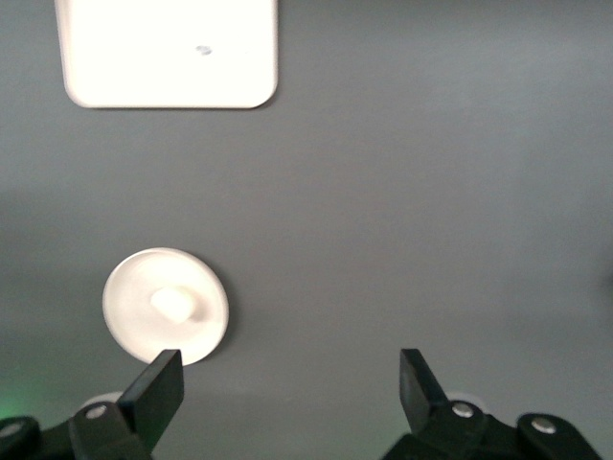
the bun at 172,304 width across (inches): 2.5
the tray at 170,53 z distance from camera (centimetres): 52.7
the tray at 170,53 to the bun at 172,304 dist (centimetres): 36.9
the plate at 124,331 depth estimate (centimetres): 60.1
